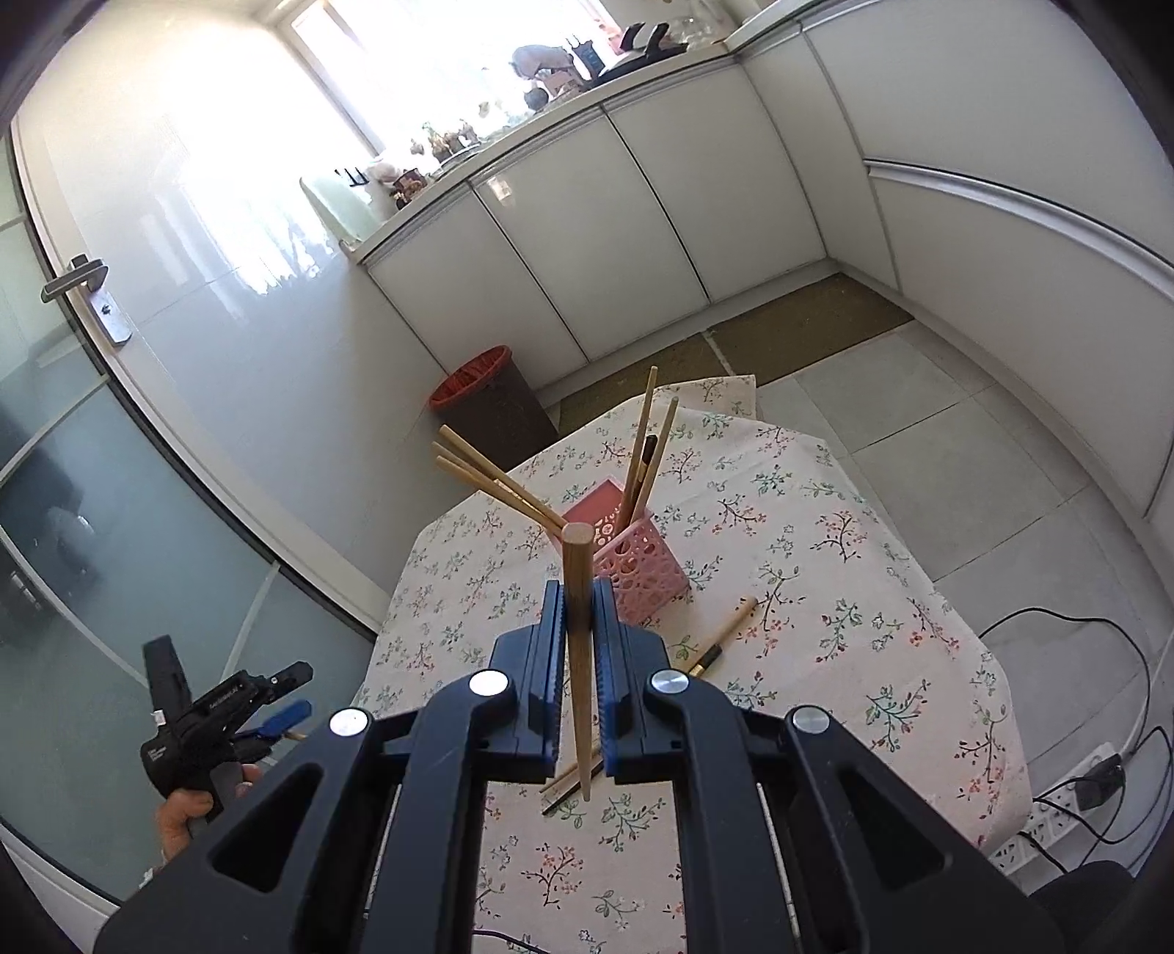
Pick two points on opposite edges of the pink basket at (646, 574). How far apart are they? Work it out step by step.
Real size ≈ 11.9 cm
Opposite edges: (589, 492), (659, 608)
Size in pixels = sqrt((659 - 589)^2 + (608 - 492)^2) = 135 px
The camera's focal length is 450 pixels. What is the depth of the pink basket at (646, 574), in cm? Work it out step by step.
Distance = focal length * real size / size in pixels = 450 * 11.9 / 135 = 39.7 cm
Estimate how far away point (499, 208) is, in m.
1.00
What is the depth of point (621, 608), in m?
0.37
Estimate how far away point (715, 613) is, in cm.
35.0
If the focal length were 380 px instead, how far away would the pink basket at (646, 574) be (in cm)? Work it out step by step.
Distance = focal length * real size / size in pixels = 380 * 11.9 / 135 = 33.5 cm
